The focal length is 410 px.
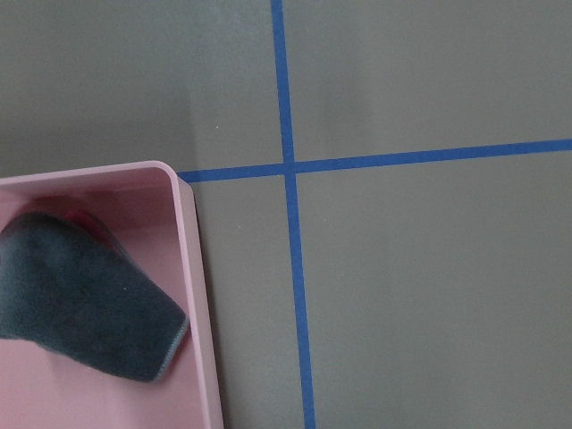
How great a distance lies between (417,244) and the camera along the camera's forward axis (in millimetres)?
376

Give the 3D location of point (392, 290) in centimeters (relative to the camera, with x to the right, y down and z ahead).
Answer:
(9.6, 7.1, 37.7)

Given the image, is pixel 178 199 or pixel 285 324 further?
pixel 285 324

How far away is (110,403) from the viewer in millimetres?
371

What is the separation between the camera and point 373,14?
0.364m

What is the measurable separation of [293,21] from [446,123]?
16.3cm

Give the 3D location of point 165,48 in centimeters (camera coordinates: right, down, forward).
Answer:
(-10.5, -14.2, 35.7)

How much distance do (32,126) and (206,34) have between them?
6.70 inches

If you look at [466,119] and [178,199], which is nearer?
[178,199]

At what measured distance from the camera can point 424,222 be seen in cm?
37.5

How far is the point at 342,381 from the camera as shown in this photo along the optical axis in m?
0.379

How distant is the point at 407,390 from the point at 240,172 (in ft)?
0.824

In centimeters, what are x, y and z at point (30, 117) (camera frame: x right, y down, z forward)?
(-22.1, -8.3, 35.5)

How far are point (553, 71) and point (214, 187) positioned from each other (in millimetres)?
324

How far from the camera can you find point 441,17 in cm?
36.7

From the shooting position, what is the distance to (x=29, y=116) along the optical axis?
35.5 cm

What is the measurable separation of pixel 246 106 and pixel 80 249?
18.1 centimetres

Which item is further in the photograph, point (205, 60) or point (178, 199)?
point (205, 60)

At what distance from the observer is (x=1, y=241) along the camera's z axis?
317mm

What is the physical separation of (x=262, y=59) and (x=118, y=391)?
1.058ft

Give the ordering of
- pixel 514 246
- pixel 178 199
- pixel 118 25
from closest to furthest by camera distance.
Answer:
pixel 178 199 → pixel 118 25 → pixel 514 246

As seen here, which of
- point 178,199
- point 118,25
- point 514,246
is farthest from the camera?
point 514,246

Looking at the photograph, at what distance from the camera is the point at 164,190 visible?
36.1 cm
